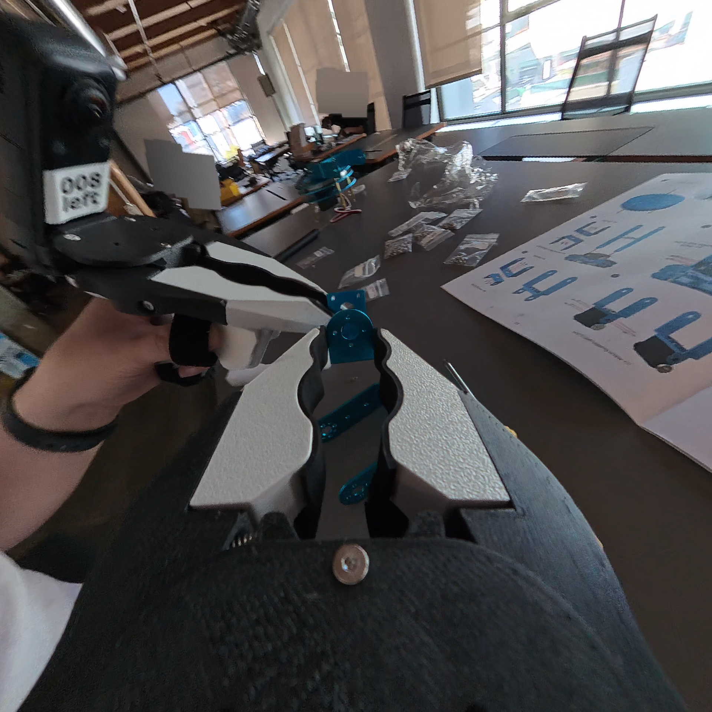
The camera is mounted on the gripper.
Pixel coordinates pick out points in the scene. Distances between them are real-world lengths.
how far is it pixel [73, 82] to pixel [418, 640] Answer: around 21.7 cm
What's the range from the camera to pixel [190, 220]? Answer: around 375.0 cm
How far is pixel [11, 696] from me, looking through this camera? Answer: around 14.9 cm
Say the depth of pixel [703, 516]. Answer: around 13.3 cm
